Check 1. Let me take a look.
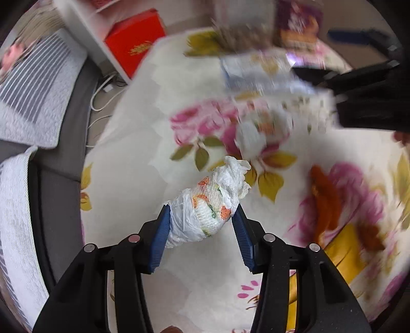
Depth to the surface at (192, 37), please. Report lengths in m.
0.250 meters
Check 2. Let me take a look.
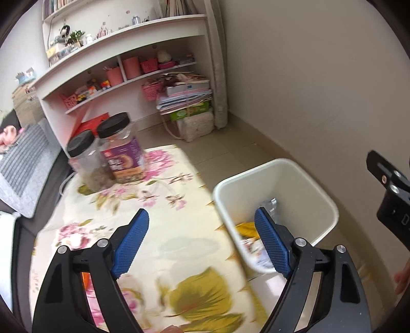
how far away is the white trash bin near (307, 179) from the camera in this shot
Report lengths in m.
0.311 meters
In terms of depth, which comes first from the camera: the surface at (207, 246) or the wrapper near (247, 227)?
the surface at (207, 246)
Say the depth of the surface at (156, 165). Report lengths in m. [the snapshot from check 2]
0.430 meters
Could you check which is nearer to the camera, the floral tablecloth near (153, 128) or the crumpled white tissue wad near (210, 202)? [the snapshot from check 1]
the crumpled white tissue wad
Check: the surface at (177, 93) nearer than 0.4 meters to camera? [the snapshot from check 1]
yes
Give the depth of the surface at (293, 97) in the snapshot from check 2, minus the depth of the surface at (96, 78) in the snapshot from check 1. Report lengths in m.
-0.184 meters
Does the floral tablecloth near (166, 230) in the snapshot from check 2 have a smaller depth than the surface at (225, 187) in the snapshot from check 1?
no
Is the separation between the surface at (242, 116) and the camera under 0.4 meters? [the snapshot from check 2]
no
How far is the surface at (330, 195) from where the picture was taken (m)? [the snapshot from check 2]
0.455 meters
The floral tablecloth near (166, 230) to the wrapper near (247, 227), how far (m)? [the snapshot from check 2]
0.259 meters
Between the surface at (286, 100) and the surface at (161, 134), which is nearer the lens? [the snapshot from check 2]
the surface at (286, 100)
